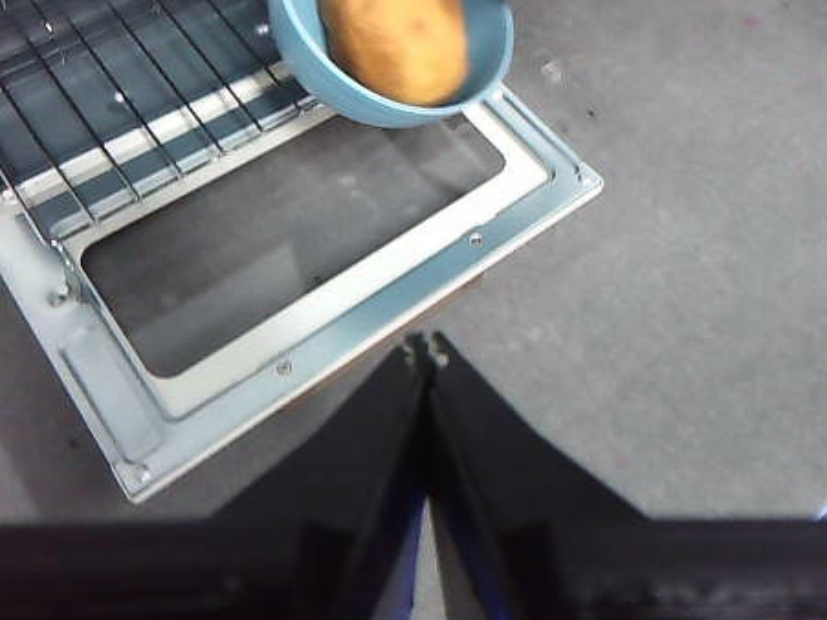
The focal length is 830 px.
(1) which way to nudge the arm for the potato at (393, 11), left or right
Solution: left
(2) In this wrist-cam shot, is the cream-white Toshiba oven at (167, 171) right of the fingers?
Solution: no
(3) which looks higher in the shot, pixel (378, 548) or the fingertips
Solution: the fingertips
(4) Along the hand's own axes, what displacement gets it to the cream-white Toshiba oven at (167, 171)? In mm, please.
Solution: left by 145 / down by 82 / forward by 338
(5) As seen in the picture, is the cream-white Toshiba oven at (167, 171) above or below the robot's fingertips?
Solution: above
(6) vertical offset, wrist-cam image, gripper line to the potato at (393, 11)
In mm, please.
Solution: up by 11
